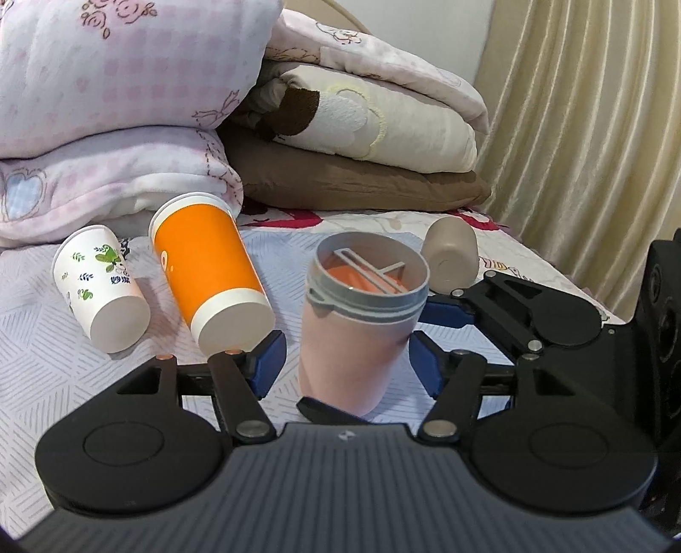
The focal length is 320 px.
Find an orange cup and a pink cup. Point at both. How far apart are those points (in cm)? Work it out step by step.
Orange cup: at (216, 286), depth ≈ 19.7 cm
Pink cup: at (348, 342), depth ≈ 14.3 cm
Offset in the image plane ≈ 8.9 cm
Depth offset = 19.7 − 14.3 = 5.4 cm
Distance = √(offset in the image plane² + depth offset²) = √(8.9² + 5.4²) = 10.4 cm
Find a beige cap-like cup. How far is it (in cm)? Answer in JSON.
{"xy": [450, 244], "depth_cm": 35.1}
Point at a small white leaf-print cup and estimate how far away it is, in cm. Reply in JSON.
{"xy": [107, 302], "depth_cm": 15.9}
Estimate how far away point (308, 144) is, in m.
0.49
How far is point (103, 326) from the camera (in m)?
0.16
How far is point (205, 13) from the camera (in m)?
0.23
